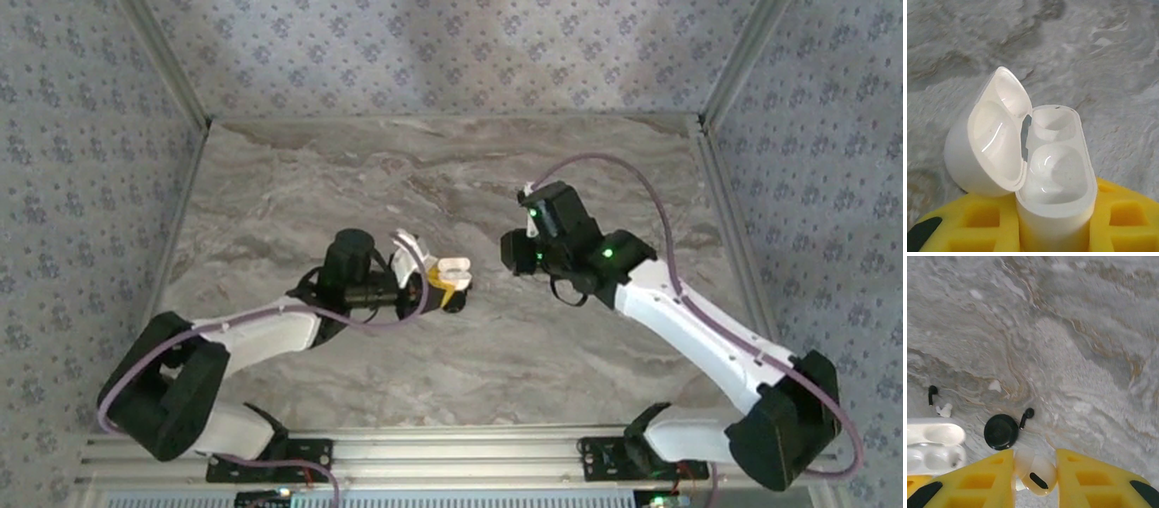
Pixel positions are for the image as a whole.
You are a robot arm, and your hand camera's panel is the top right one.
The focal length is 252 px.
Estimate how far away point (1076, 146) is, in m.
0.08
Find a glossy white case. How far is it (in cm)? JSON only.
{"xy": [1053, 188], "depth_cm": 6.8}
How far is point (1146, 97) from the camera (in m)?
0.34
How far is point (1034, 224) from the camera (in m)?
0.06
